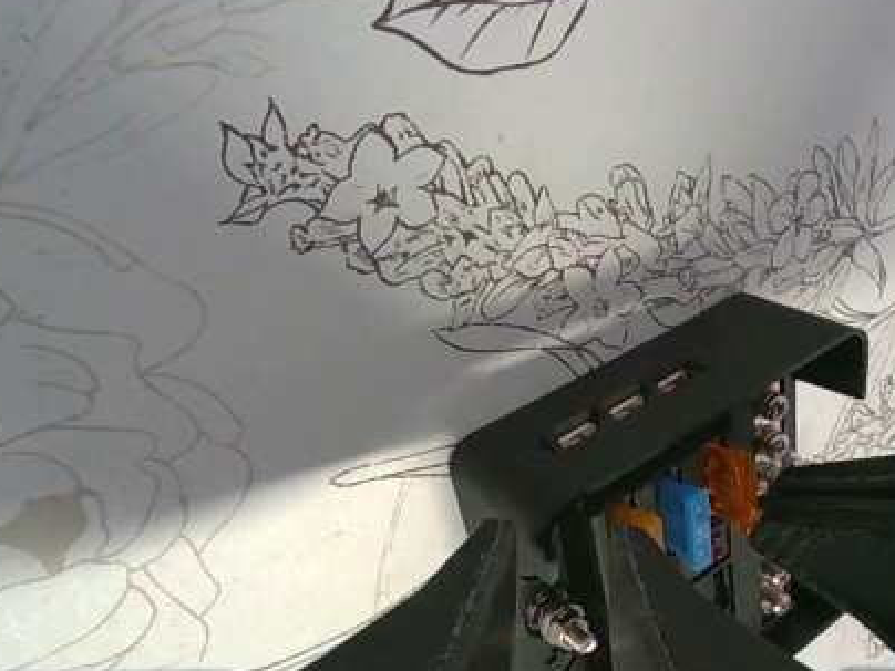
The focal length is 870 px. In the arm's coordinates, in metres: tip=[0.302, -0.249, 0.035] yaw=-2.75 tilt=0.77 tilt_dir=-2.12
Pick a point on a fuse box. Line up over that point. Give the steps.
Fuse box: at (659, 399)
Where the gripper would land: (478, 498)
Gap right in the picture ≈ 0.036 m
Gap up in the picture ≈ 0.013 m
Picture right, in the arm's axes = (cos(yaw), sin(yaw)) = (cos(-2.75), sin(-2.75)) = (-0.924, -0.382)
Picture up, in the arm's axes = (-sin(yaw), cos(yaw)) = (0.382, -0.924)
Move = gap right × picture right + gap up × picture up = 0.036 × (-0.924, -0.382) + 0.013 × (0.382, -0.924) = (-0.028, -0.026) m
Goal = tip + move = (0.302, -0.249) + (-0.028, -0.026) = (0.274, -0.275) m
Distance to move = √((-0.028)² + (-0.026)²) = 0.038 m
Lined up already (within 0.02 m)? 0.038 ≥ 0.02, so no
